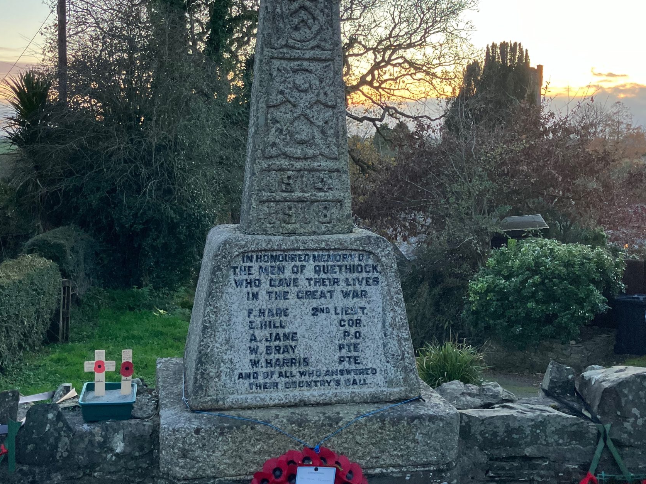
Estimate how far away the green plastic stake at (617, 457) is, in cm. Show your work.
Edges: (603, 424), (629, 482)
True span ~ 30.6 cm
Span in pixels = sqrt((629 - 603)**2 + (482 - 424)**2) = 64 px
Focal length ~ 720 px
Distance from the camera = focal length * true span / span in pixels = 720 * 30.6 / 64 = 344.2 cm
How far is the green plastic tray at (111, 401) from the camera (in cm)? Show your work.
Edges: (78, 401), (135, 401)
True span ~ 27.2 cm
Span in pixels = 135 - 78 = 57 px
Distance from the camera = focal length * true span / span in pixels = 720 * 27.2 / 57 = 343.6 cm
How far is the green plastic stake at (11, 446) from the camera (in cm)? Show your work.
Edges: (15, 421), (8, 472)
True span ~ 22.5 cm
Span in pixels = sqrt((15 - 8)**2 + (472 - 421)**2) = 51 px
Distance from the camera = focal length * true span / span in pixels = 720 * 22.5 / 51 = 317.6 cm
